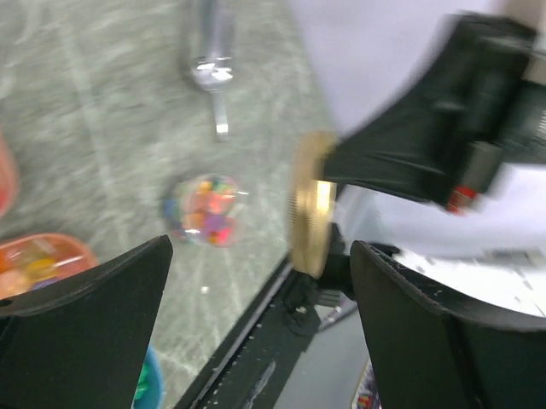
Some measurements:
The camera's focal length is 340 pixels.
What depth does the camera see pixel column 168, row 311 at (cm)?
~37.8 cm.
From the camera's viewpoint, is pixel column 151, row 76 closer in than pixel column 398, row 169?
No.
Tell me if pixel column 297, row 293 is farther away than pixel column 15, row 290.
Yes.
Estimate, in the real 3D scene, the distance from pixel column 168, row 311 to pixel column 285, row 308. I need it in cm.
~20.6 cm.
I want to know how far pixel column 263, row 305 is from the camera. I need it in cm.
~49.9 cm.
Say the depth of pixel column 285, row 308. I need it in cm.
~52.5 cm.
